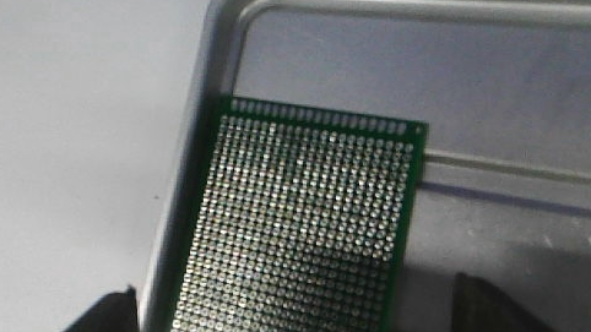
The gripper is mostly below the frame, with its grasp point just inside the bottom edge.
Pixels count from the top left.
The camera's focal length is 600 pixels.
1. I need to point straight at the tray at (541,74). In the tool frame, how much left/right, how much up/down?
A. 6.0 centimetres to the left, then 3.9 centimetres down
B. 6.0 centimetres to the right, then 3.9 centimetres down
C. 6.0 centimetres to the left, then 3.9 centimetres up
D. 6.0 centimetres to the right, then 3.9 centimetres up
D. 6.0 centimetres to the right, then 3.9 centimetres up
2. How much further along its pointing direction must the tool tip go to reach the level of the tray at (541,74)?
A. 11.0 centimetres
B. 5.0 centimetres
B. 5.0 centimetres
